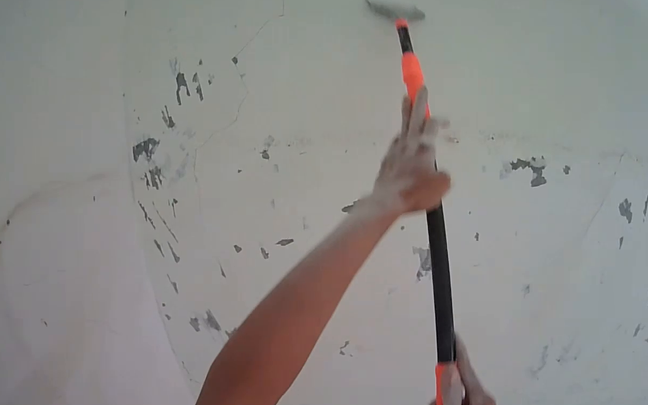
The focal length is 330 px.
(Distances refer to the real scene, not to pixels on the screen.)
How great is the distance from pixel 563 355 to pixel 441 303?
703 mm

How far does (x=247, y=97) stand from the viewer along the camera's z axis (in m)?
0.607

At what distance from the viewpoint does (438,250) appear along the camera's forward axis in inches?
14.40

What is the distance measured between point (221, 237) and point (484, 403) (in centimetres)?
56.9

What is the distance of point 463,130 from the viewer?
58.2 centimetres

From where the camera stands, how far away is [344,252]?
0.327m

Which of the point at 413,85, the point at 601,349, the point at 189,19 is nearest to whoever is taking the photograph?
the point at 413,85

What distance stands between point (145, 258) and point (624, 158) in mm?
1178

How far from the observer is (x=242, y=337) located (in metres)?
0.288

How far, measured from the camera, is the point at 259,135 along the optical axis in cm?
61.8

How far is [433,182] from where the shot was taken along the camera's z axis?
1.191 ft

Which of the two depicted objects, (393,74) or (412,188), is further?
(393,74)

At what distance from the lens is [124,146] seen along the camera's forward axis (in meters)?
0.634

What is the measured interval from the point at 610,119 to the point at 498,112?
334mm

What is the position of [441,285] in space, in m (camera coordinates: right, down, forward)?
(0.133, 0.093, 0.351)

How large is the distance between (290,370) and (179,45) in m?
0.639

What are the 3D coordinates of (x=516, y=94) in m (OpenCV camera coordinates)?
(0.380, -0.233, 0.561)

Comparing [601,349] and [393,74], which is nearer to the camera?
[393,74]

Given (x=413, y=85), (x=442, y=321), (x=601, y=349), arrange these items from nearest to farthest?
1. (x=442, y=321)
2. (x=413, y=85)
3. (x=601, y=349)

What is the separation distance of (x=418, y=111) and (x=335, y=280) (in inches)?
9.92

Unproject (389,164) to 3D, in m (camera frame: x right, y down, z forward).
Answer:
(0.081, -0.048, 0.404)

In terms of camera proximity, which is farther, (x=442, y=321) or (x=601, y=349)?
(x=601, y=349)

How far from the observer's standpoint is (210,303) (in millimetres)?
709
